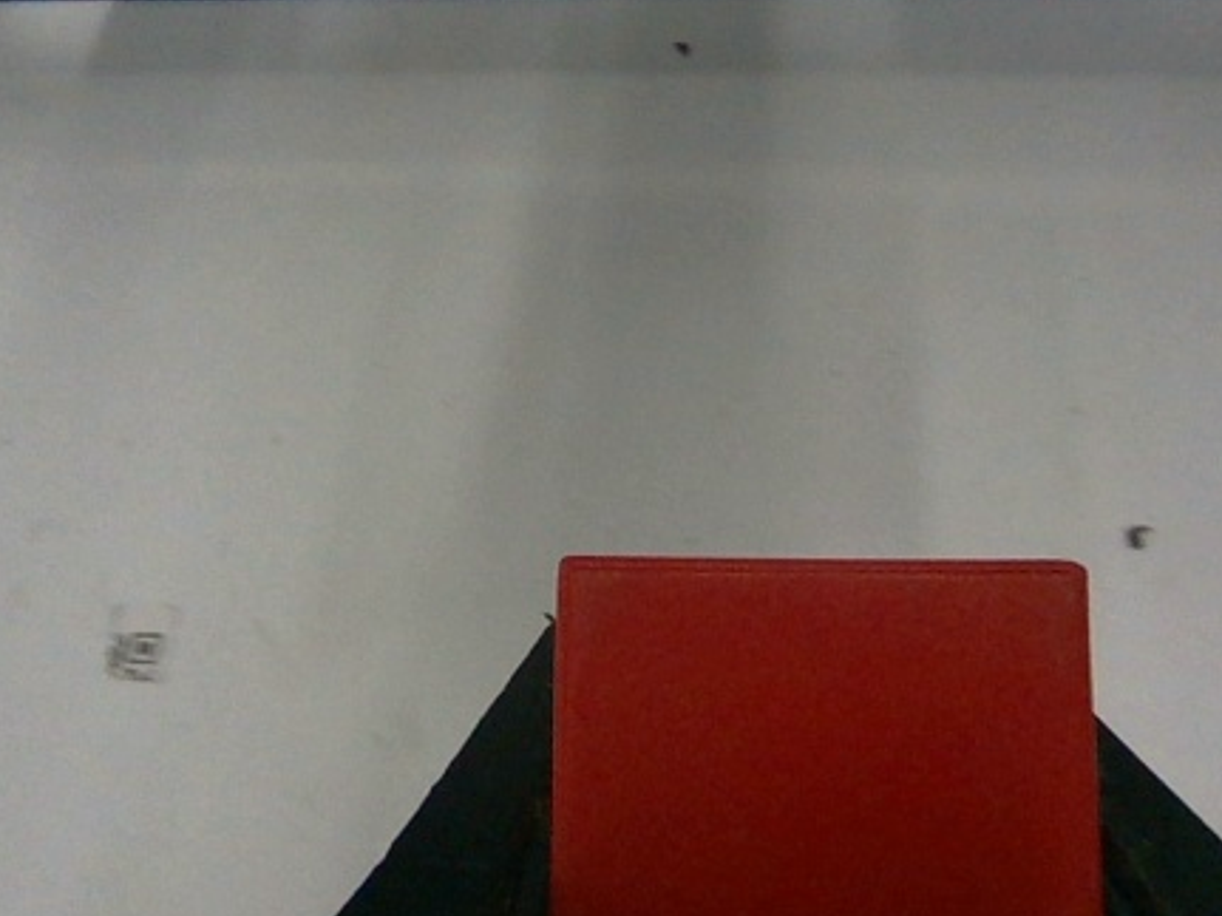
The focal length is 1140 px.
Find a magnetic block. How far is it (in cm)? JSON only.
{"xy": [823, 806], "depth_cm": 7.1}
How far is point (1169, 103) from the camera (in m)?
0.335
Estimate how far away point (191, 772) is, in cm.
26.7
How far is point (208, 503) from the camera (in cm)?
30.2
